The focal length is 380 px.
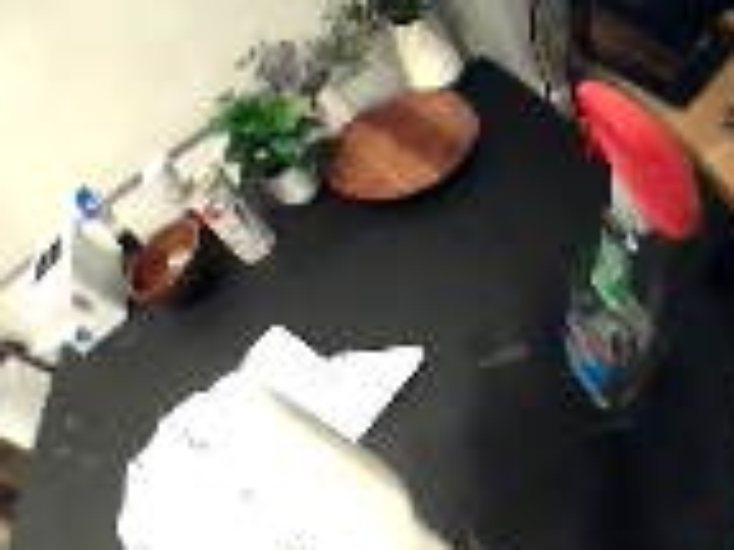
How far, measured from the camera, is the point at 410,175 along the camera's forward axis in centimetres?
59.6

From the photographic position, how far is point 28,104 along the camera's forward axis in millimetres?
589

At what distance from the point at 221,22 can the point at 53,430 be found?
0.934 metres

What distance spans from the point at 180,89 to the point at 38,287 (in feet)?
1.774

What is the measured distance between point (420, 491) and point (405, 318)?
20.5 centimetres

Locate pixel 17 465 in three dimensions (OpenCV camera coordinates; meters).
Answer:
(-1.291, 0.812, 0.989)

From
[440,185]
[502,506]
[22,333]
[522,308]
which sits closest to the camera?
[502,506]

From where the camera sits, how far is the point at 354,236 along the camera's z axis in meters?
0.620

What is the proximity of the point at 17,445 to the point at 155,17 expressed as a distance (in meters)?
1.506

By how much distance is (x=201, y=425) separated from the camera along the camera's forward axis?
0.418 m

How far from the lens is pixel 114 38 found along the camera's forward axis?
583 mm

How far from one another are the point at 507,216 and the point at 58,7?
877 mm

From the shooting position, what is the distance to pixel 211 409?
43.2cm

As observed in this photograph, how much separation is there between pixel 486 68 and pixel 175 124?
2.190ft

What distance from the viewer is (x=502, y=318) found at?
46.0 cm

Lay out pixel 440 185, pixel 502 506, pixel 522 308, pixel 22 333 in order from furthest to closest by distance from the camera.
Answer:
pixel 22 333
pixel 440 185
pixel 522 308
pixel 502 506

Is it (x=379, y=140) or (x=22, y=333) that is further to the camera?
(x=22, y=333)

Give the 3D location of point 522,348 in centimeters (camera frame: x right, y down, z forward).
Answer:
(17.1, 7.6, 43.1)

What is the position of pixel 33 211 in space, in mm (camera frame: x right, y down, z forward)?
(-881, -188, 769)

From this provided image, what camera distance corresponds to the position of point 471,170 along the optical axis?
61.0cm

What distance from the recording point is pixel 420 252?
0.557 m

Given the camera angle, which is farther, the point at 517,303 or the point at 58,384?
the point at 58,384

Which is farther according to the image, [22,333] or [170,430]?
[22,333]
